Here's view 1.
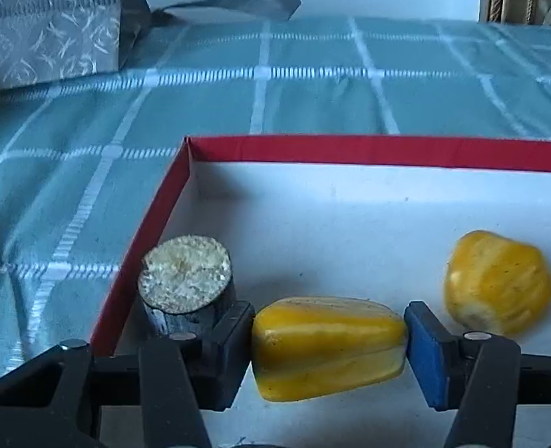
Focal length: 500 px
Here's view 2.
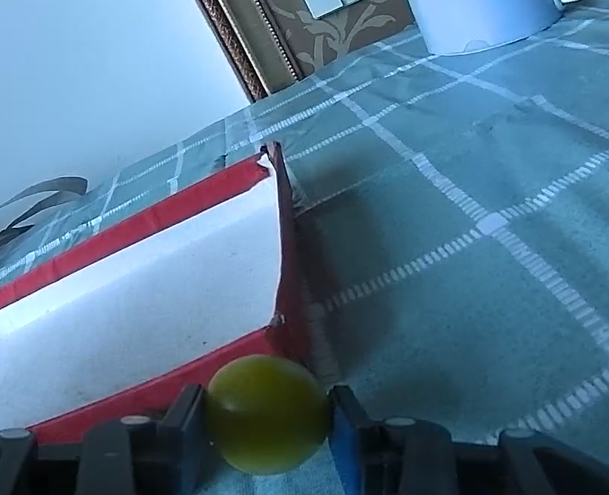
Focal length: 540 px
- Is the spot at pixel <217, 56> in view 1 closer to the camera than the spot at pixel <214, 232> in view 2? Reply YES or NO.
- NO
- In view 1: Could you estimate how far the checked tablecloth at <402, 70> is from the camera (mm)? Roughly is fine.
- Approximately 386 mm
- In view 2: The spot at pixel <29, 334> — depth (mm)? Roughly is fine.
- Approximately 358 mm
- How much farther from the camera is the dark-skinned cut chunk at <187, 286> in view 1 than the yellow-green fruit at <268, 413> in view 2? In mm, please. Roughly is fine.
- 44 mm
